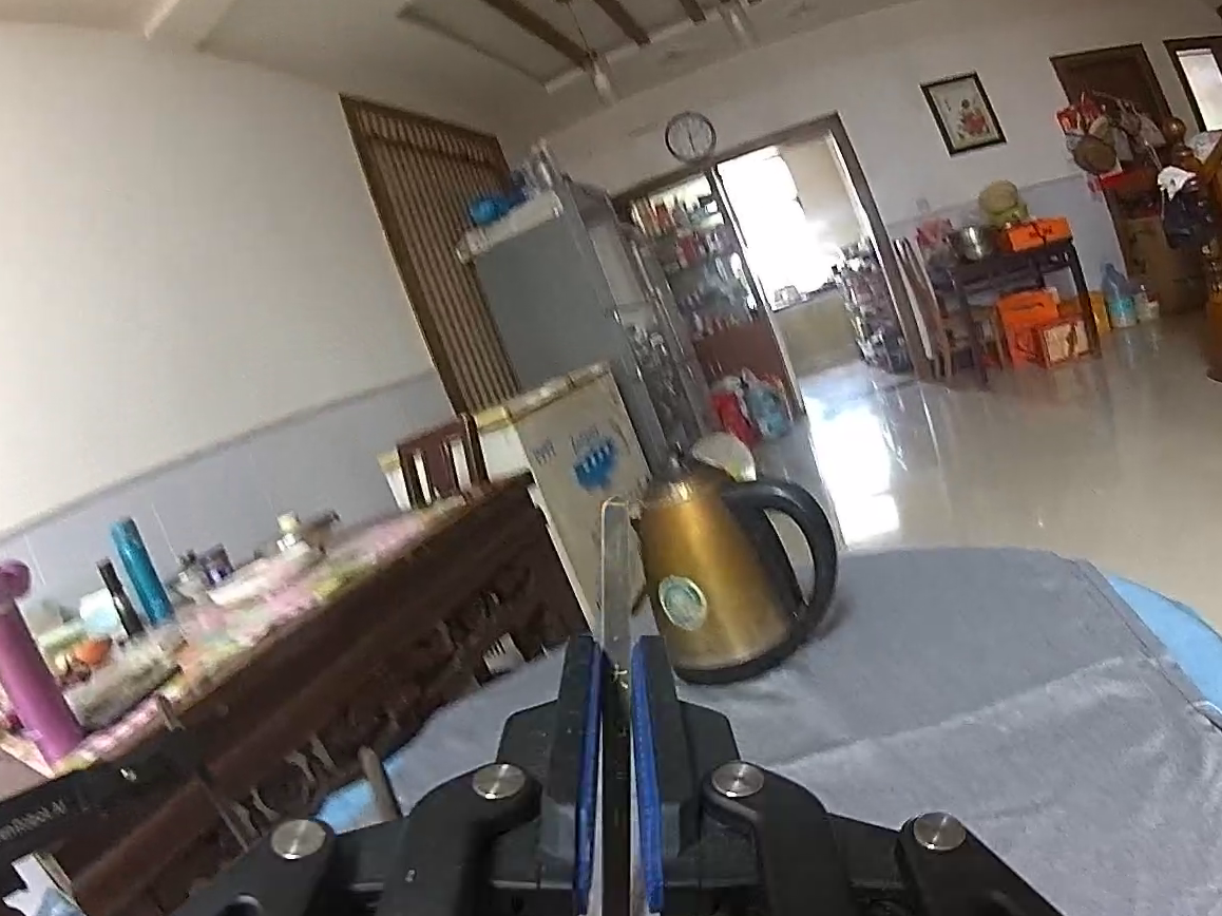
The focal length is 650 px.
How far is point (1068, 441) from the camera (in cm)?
221.2
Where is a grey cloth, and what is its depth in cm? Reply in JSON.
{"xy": [996, 690], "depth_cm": 43.5}
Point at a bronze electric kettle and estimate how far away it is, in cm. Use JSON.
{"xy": [732, 614], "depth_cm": 60.2}
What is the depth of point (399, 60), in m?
2.572
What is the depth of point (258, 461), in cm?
176.1
